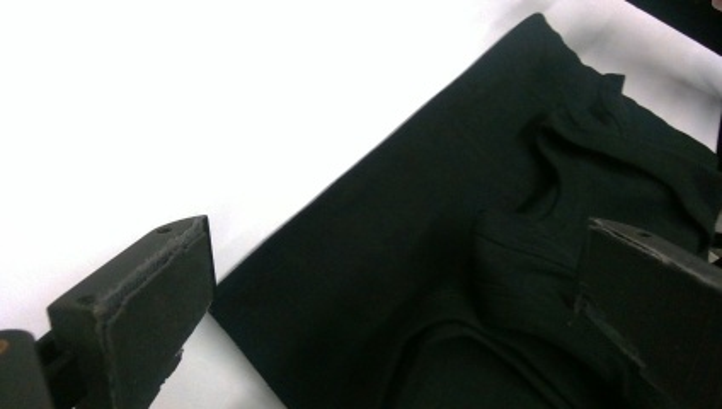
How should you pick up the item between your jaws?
Pinch a raised fold or an edge firmly and lift slowly so it doesn't slip or bunch up.
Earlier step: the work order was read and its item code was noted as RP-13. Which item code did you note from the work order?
RP-13
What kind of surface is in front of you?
It is a plain, bright white surface.
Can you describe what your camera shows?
A dark, wrinkled piece of cloth lies on a white surface, with the two black jaws of a gripper in the foreground.
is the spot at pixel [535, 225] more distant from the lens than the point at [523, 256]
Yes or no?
yes
